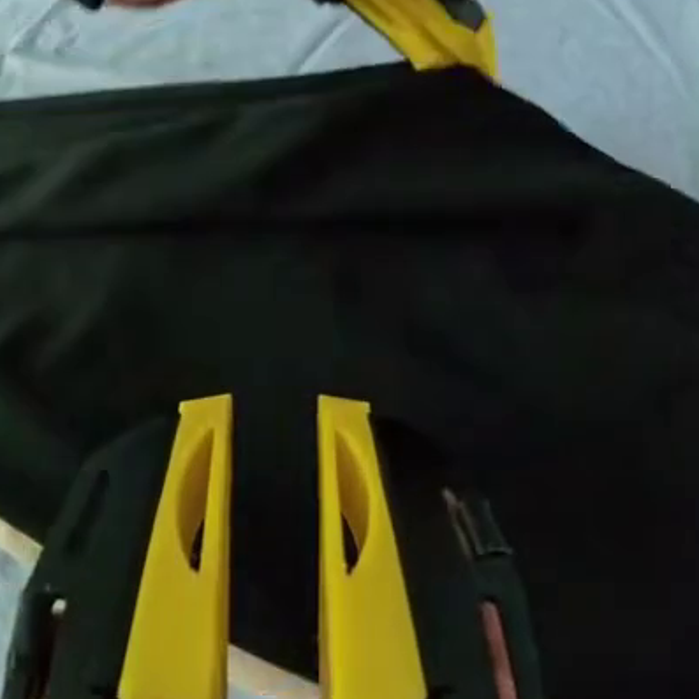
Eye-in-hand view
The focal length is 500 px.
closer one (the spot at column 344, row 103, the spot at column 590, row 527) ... The spot at column 590, row 527.
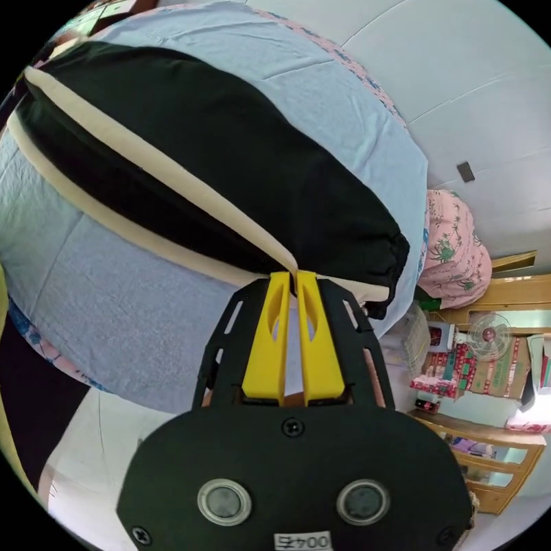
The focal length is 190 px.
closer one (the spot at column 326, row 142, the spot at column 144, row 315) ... The spot at column 144, row 315.
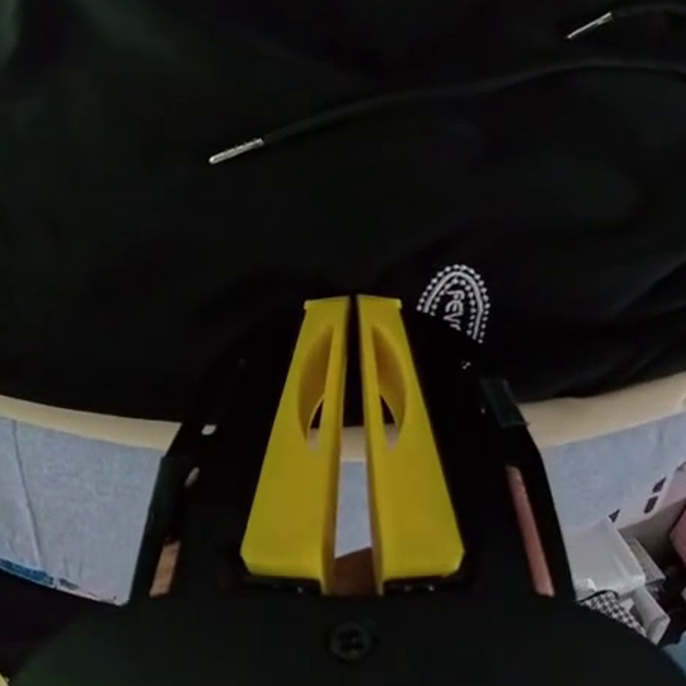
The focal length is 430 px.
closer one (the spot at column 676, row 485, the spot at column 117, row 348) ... The spot at column 117, row 348.
